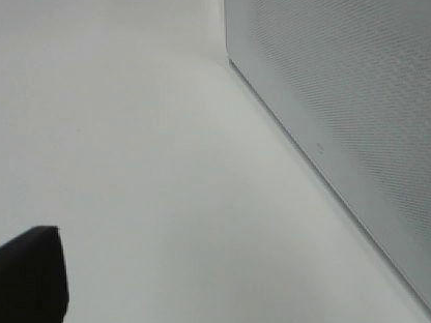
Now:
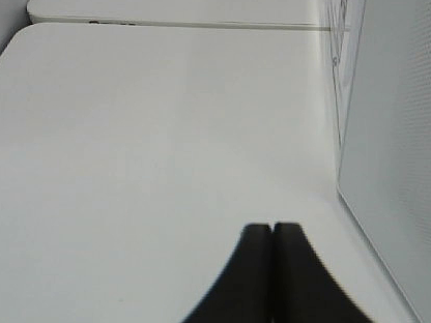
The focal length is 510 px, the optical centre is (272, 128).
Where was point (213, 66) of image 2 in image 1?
out of view
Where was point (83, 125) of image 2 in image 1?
[30, 30]
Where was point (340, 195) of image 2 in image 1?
[230, 60]
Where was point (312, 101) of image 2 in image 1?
[209, 5]
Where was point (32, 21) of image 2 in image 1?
out of view
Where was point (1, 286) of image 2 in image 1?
out of view
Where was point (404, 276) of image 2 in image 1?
[269, 99]
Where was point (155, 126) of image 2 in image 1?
[88, 28]
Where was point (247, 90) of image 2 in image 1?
[159, 0]
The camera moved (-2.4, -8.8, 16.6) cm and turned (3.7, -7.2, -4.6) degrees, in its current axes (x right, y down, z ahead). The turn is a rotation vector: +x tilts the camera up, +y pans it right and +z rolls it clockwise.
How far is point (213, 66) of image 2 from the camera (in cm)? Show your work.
Match in image 1: out of view, so can't triangulate
Estimated depth ≈ 51.5 cm
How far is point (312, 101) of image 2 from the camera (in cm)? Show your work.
Match in image 1: (209, 5)
Lens distortion: small
With the camera's turn undone = (209, 5) rotated by (-3.7, 7.2, 4.6) degrees = (282, 38)
Parallax in y = 38 − 101 = -63 px
Pixels from centre = 38 − 128 = -90 px
Depth = (focal length × move down − pixels from centre × move ahead) ÷ parallax = (510 × (-8.8) − (-90) × 16.6) ÷ (-63) = (-4488 − (-1494)) ÷ (-63) = -2994 ÷ (-63) = 47.5 cm
